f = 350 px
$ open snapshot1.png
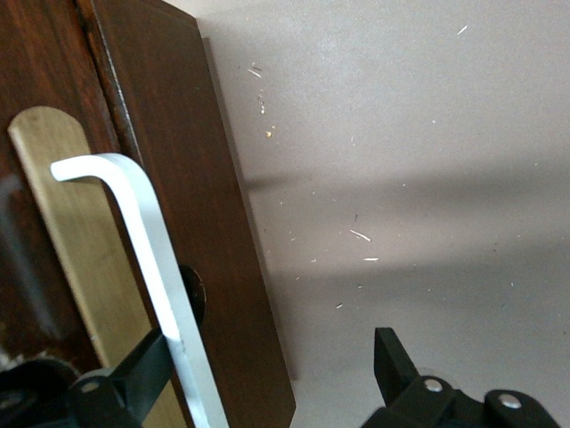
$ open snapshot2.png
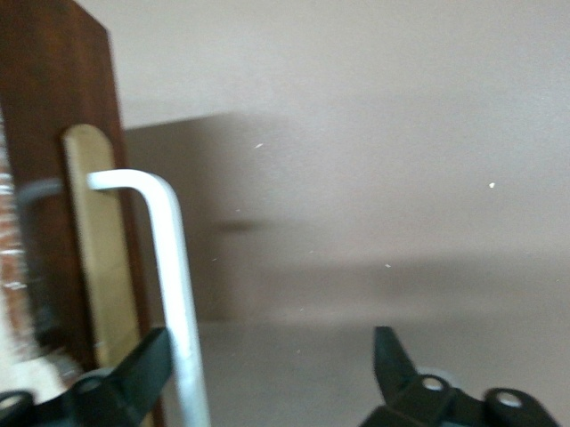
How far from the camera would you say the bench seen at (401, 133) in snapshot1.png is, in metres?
0.237 m
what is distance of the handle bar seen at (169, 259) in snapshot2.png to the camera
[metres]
0.147 m
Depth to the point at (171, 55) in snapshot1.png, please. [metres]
0.209 m
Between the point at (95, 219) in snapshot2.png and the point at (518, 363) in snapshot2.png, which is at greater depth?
the point at (518, 363) in snapshot2.png
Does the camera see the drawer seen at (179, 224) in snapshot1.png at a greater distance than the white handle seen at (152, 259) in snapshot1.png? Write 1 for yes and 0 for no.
1
